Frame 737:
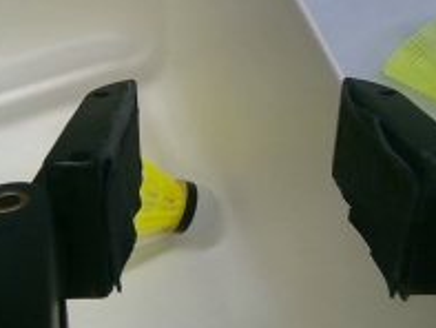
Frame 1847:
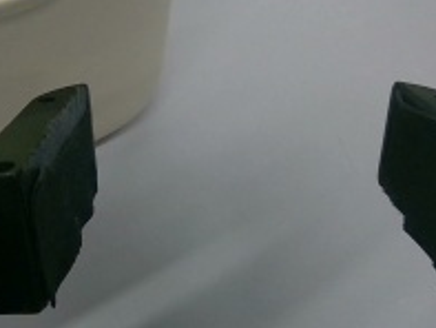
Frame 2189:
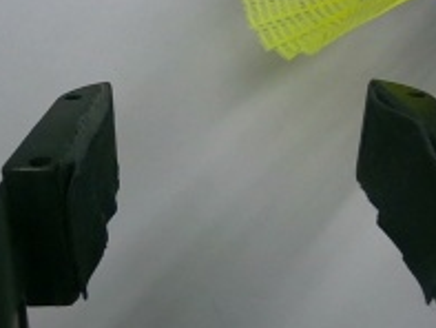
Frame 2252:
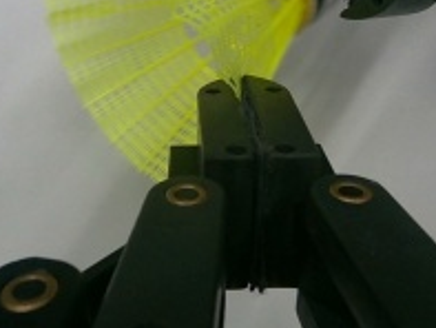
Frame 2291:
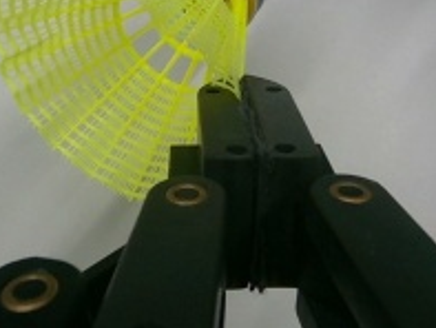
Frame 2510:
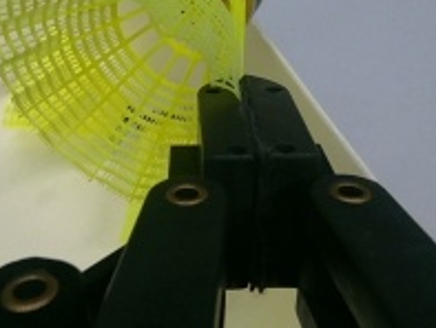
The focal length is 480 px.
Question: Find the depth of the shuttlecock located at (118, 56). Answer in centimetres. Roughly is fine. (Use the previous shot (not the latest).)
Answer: 14 cm

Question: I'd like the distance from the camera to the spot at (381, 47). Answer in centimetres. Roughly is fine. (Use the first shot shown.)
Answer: 31 cm

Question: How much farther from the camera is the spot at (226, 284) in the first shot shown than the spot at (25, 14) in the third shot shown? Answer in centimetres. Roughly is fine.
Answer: 6 cm

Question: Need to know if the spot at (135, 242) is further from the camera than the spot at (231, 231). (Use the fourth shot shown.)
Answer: no

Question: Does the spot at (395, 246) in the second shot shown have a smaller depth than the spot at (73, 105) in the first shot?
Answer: yes

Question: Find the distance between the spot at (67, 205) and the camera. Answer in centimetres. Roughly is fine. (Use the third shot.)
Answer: 8 cm

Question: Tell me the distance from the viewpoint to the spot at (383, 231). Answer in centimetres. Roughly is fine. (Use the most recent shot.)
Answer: 7 cm

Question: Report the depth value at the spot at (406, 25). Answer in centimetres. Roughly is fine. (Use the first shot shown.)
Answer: 32 cm

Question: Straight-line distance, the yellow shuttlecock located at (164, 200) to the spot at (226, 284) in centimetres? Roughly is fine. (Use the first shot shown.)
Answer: 6 cm

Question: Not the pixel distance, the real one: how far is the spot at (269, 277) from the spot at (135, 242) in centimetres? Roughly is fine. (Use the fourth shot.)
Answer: 3 cm

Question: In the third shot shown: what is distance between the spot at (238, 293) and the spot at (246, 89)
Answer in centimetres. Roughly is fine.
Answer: 7 cm

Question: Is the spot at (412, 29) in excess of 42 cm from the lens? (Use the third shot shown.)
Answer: no

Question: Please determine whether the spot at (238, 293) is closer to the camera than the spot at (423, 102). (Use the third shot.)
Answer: no

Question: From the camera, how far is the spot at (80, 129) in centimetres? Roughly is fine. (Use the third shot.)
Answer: 9 cm

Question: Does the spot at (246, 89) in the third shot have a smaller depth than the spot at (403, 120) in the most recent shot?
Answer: yes

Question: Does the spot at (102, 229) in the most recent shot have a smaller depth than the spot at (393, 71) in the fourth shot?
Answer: no

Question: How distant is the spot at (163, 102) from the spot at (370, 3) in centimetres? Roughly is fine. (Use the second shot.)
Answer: 13 cm

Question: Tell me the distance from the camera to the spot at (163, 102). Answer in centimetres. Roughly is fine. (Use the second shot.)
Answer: 19 cm

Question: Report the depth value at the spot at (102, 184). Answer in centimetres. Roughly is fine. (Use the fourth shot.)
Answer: 16 cm

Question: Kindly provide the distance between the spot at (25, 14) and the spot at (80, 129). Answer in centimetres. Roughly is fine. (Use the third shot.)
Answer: 12 cm

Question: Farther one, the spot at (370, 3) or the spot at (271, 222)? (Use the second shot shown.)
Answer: the spot at (370, 3)

